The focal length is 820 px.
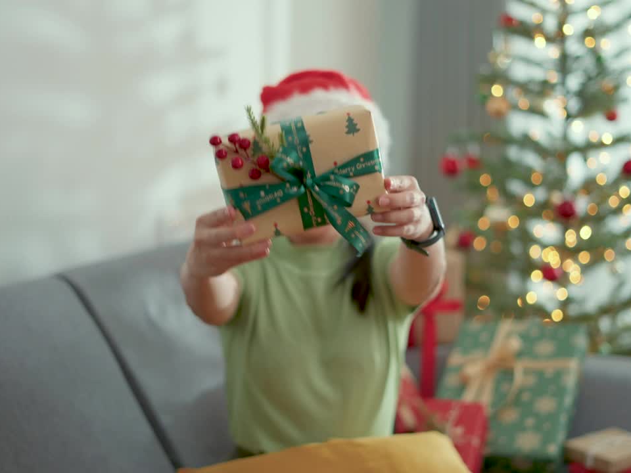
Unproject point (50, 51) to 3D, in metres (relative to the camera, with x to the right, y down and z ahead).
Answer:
(-0.53, -0.37, 1.63)

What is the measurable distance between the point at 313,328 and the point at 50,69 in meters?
0.75

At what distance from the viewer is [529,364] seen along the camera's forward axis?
2091 millimetres

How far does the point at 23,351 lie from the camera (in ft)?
4.03

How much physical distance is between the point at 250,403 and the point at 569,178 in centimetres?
167

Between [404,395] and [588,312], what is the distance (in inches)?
44.2

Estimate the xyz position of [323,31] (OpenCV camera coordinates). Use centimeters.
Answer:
(3, -77, 306)

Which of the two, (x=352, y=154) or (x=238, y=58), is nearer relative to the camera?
(x=352, y=154)

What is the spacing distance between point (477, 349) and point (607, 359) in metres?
0.34

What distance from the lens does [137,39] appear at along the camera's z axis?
1.92 m

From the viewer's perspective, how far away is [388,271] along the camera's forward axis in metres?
1.42

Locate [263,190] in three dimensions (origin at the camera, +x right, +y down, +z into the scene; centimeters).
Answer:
(-7, -6, 112)

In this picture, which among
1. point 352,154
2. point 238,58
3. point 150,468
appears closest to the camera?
point 352,154

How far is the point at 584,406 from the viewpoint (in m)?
2.02

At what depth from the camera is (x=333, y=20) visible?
3.16 meters

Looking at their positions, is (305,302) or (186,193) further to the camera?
(186,193)

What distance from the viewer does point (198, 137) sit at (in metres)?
2.21

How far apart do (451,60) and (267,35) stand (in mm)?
1303

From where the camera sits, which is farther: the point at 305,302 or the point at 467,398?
the point at 467,398

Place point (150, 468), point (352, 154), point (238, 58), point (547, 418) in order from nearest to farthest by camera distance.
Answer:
point (352, 154)
point (150, 468)
point (547, 418)
point (238, 58)

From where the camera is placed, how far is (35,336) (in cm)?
128

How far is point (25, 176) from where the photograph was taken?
5.17 feet

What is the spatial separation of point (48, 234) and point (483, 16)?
2.48m
